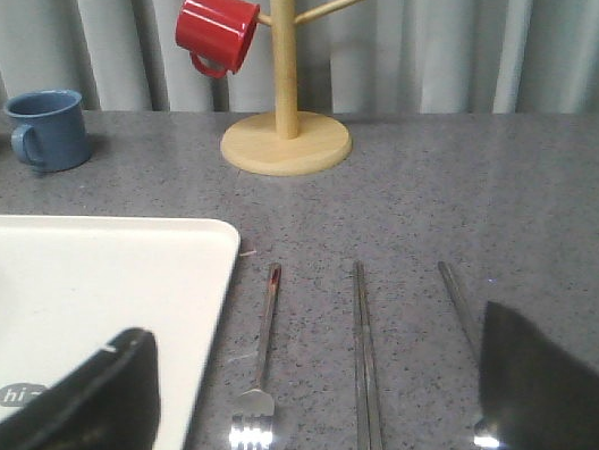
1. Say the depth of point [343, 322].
about 40 centimetres
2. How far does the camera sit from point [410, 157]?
about 61 centimetres
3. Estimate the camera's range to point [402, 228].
about 49 centimetres
